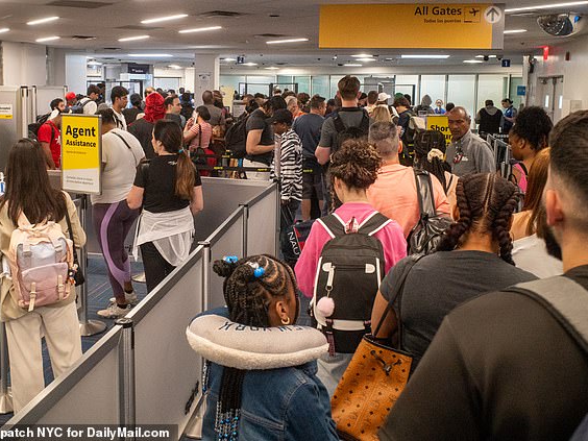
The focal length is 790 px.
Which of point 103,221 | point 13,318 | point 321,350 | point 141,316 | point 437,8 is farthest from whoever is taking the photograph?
point 437,8

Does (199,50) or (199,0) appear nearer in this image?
(199,0)

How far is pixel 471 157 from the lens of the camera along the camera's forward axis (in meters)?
6.32

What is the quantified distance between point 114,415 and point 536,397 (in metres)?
1.81

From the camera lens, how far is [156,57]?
31.3m

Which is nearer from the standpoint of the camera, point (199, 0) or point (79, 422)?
point (79, 422)

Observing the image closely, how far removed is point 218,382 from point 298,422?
0.26 metres

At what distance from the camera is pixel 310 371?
212cm

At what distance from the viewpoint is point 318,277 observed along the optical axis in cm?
319

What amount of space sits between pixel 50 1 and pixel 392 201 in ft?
31.0

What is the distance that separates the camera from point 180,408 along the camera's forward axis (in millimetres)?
3909

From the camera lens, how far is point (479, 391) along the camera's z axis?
1.20 meters

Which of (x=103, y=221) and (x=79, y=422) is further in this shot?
(x=103, y=221)

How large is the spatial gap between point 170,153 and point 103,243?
1145mm

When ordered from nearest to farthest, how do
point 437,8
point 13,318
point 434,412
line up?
point 434,412
point 13,318
point 437,8

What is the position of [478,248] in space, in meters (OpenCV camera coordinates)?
(0.55, 0.08, 2.36)

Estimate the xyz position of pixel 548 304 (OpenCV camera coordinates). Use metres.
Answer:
(0.38, 0.13, 1.18)

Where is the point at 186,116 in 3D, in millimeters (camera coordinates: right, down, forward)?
(-2065, -1995, 15122)

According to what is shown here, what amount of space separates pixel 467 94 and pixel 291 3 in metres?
23.0

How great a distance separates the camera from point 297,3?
37.4 feet

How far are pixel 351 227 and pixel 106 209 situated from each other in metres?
3.43

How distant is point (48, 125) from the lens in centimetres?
906

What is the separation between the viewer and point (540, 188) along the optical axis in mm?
3419
